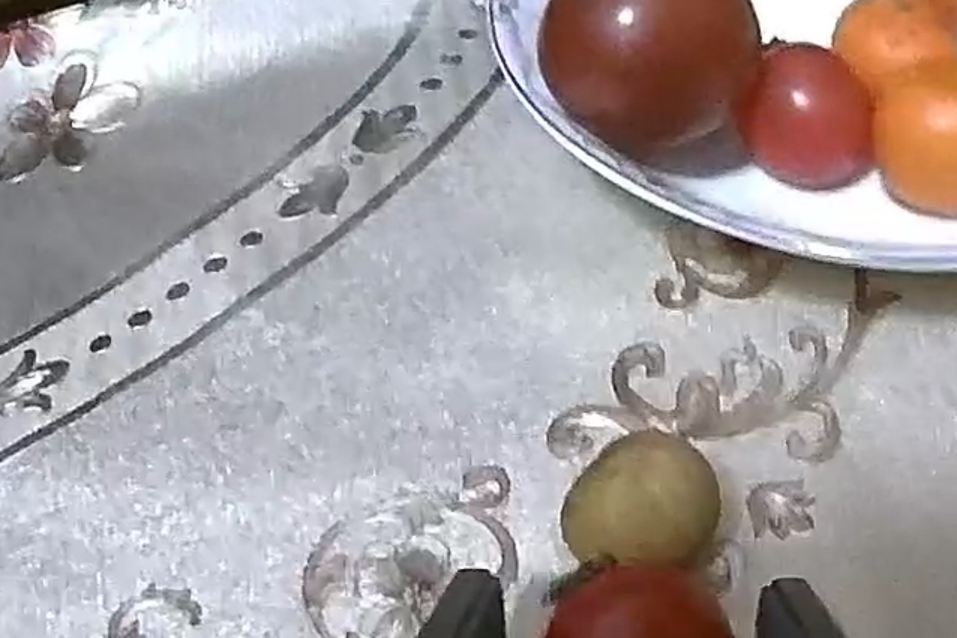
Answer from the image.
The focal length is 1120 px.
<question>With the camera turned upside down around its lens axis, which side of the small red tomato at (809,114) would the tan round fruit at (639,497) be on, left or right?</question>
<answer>right</answer>
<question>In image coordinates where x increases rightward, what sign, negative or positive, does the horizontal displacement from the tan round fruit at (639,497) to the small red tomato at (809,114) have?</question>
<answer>positive</answer>
